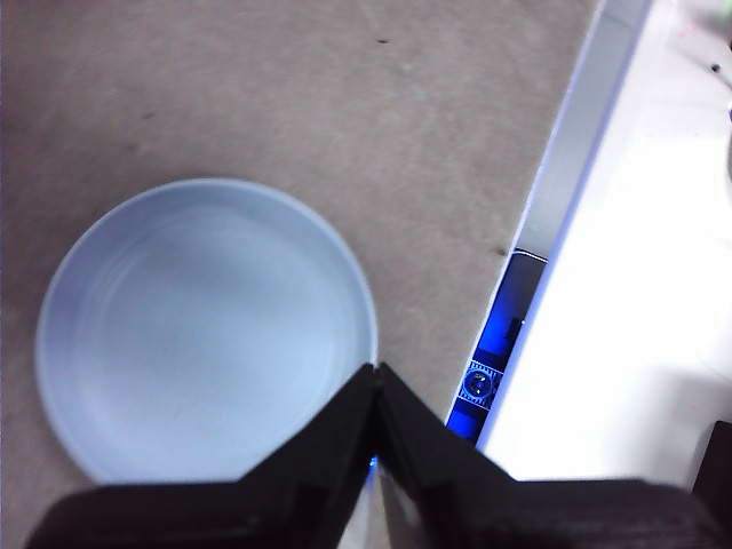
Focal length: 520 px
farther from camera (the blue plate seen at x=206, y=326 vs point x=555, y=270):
point x=555, y=270
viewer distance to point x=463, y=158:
34.4 centimeters
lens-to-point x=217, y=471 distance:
31.3 centimeters
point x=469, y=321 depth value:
33.2 centimeters
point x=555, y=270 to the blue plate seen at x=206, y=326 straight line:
24.5 centimeters
